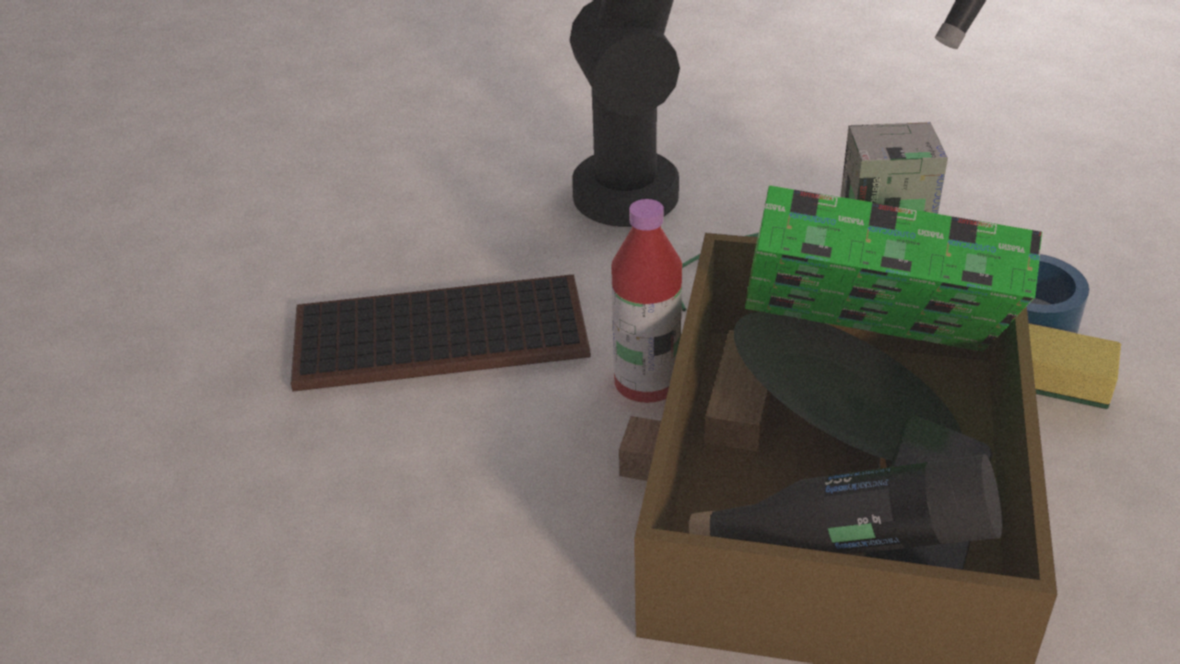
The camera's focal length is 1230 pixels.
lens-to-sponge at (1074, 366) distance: 116.3 cm
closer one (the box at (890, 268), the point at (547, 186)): the box at (890, 268)
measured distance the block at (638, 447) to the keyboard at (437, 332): 27.9 cm
